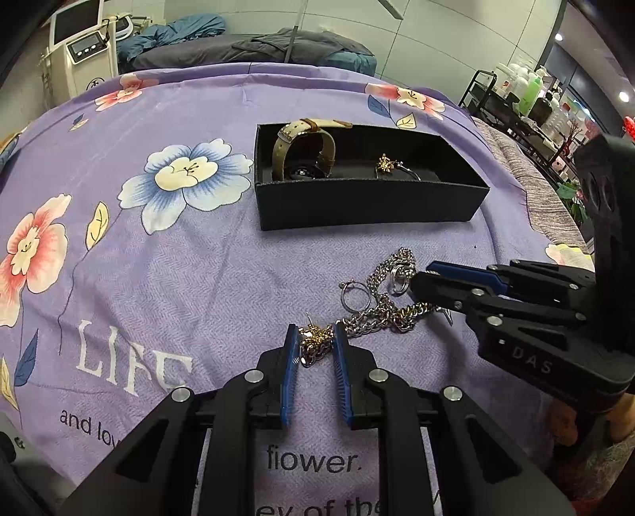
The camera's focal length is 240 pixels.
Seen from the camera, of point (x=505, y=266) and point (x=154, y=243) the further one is point (x=154, y=243).
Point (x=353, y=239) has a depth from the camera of 172 mm.
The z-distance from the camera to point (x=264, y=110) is 279 mm.
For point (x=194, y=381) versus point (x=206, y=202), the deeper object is point (x=206, y=202).
